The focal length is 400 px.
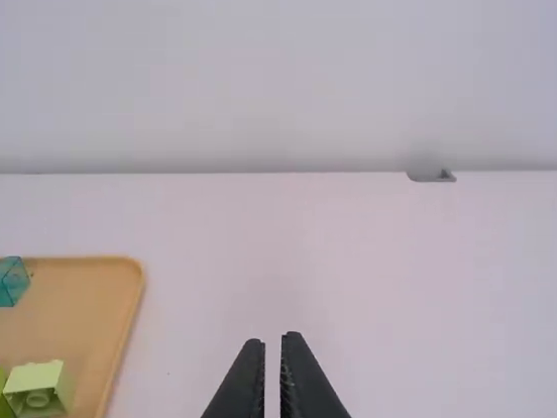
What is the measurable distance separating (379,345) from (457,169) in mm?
396

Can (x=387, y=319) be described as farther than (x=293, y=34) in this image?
No

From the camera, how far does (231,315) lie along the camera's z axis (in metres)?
0.34

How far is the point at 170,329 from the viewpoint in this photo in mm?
326

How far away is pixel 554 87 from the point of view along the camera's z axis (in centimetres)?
55.6

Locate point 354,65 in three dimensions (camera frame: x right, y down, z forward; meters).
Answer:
(0.100, -0.189, 0.521)

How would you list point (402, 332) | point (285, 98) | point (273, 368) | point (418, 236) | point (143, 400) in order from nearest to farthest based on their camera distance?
point (143, 400)
point (273, 368)
point (402, 332)
point (418, 236)
point (285, 98)

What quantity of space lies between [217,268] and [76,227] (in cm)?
18.0

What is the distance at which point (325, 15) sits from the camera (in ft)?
1.59

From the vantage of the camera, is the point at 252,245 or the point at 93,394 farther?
the point at 252,245

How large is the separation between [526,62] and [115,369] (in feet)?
1.99

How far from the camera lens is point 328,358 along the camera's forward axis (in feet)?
1.01

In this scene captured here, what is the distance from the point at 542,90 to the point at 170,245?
547 millimetres

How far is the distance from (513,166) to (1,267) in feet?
2.25

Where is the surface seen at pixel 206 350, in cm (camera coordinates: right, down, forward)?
(-5.7, 11.3, 31.1)

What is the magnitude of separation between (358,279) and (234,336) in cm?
13.4

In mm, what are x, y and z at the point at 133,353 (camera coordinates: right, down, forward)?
(-114, 114, 306)

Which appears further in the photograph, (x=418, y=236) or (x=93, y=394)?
(x=418, y=236)

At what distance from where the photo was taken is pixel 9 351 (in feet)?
0.98

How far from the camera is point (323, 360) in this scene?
306 millimetres

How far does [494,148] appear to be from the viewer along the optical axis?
1.976ft

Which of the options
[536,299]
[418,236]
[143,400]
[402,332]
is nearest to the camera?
[143,400]

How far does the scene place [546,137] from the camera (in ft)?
1.96
